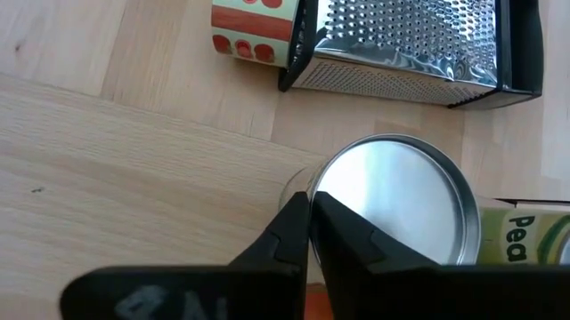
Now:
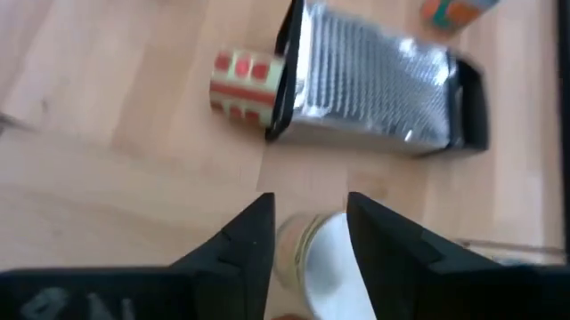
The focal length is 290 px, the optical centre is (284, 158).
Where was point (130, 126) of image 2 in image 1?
[121, 73]
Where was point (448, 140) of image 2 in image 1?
[495, 83]
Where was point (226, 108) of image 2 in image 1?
[233, 44]
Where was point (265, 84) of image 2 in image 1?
[280, 9]
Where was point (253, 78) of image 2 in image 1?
[265, 3]
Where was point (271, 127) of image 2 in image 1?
[286, 68]
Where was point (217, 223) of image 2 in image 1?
[227, 180]
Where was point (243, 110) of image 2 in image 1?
[253, 47]
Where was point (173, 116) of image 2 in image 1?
[170, 60]
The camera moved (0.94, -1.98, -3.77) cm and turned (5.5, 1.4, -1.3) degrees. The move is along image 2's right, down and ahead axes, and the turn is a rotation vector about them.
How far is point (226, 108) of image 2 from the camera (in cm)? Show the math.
Same point in image 1: (233, 44)
Lens distortion: small
With the camera's turn undone = (233, 44) rotated by (-5.5, -1.4, 1.3) degrees = (230, 73)
Parallax in y = 73 - 108 = -35 px
Pixels from centre = 73 - 158 = -85 px
Depth = (focal length * move down - pixels from centre * move ahead) / parallax = (290 * (-1.98) - (-85) * (-3.77)) / (-35) = (-574.2 - 320.45) / (-35) = -894.65 / (-35) = 25.6 cm
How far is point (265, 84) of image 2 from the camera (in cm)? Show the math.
Same point in image 1: (280, 9)
Lens distortion: small
With the camera's turn undone = (280, 9) rotated by (-5.5, -1.4, 1.3) degrees = (276, 42)
Parallax in y = 42 - 84 = -42 px
Pixels from centre = 42 - 158 = -116 px
Depth = (focal length * move down - pixels from centre * move ahead) / parallax = (290 * (-1.98) - (-116) * (-3.77)) / (-42) = (-574.2 - 437.32) / (-42) = -1011.52 / (-42) = 24.1 cm
